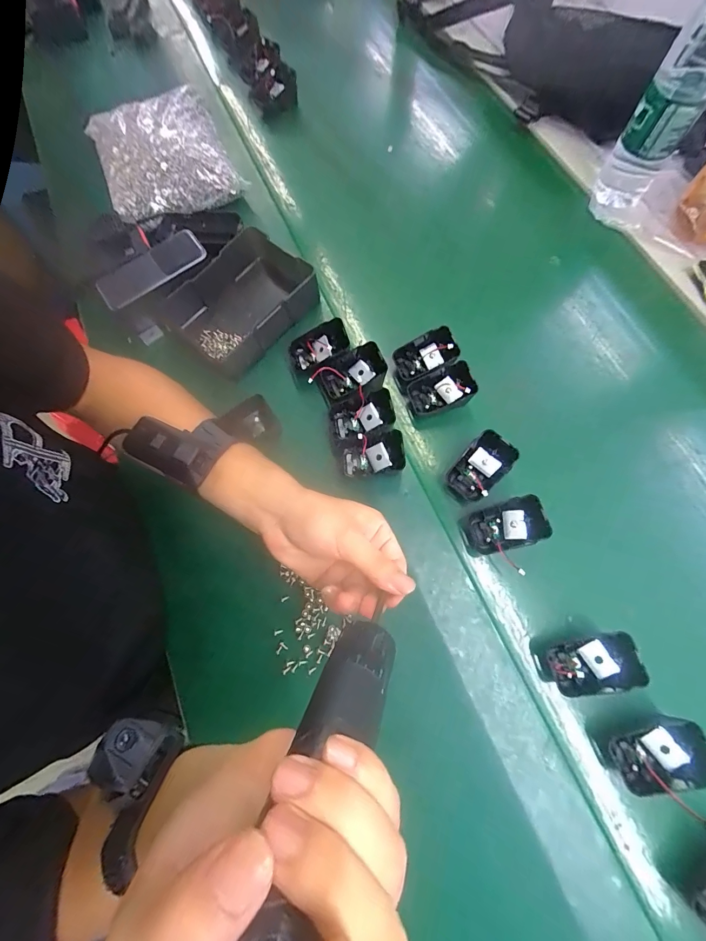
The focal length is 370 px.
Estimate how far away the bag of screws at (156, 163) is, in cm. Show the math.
Opposite edges: (104, 180), (220, 137)
True span across the line of sight ≈ 17.1 cm
Span in pixels = √((220 - 104)² + (180 - 137)²) = 124 px
Distance = focal length · true span / span in pixels = 370 · 17.1 / 124 = 51.0 cm
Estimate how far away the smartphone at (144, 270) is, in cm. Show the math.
Opposite edges: (102, 299), (199, 242)
True span across the line of sight ≈ 13.5 cm
Span in pixels = √((199 - 102)² + (299 - 242)²) = 113 px
Distance = focal length · true span / span in pixels = 370 · 13.5 / 113 = 44.2 cm
